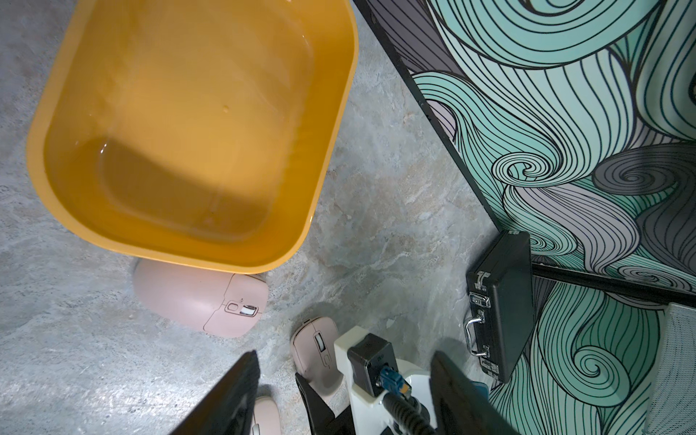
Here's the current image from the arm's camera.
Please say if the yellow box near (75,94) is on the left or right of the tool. left
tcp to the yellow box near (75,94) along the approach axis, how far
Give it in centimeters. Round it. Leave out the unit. 9
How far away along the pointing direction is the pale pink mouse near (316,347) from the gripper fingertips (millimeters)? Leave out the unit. 133
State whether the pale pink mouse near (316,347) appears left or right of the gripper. left
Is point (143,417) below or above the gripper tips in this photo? below
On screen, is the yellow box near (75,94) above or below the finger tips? above
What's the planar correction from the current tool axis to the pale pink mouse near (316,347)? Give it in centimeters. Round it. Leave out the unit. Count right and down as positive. [-3, 17]
